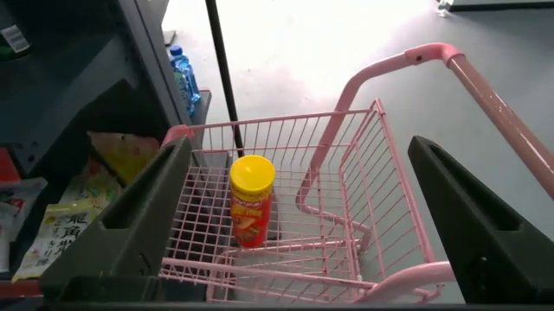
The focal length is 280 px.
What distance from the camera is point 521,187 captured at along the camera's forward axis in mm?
1300

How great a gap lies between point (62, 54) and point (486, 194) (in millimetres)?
548

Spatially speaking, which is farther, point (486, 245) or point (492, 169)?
point (492, 169)

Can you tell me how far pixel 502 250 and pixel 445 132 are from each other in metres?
1.692

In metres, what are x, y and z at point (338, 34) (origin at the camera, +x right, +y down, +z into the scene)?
(0.501, -0.979, 2.281)

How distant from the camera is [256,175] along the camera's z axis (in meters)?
0.412

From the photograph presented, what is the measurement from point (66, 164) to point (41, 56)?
0.381 meters

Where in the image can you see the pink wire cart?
(347, 180)

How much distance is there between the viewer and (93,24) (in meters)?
0.482

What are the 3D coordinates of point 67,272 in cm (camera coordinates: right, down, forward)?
(-4.7, 2.6, 6.5)

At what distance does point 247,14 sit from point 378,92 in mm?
1480

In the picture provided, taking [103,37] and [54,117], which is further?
[103,37]

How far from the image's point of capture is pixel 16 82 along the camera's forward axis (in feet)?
1.251

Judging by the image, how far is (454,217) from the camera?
0.091 metres

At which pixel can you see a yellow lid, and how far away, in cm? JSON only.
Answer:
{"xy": [252, 173], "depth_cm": 41.4}

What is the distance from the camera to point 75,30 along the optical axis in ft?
1.600

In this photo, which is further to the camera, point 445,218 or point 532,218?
point 532,218

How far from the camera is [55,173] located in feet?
2.456

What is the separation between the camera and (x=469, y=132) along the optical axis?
4.970 feet

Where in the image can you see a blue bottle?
(180, 77)
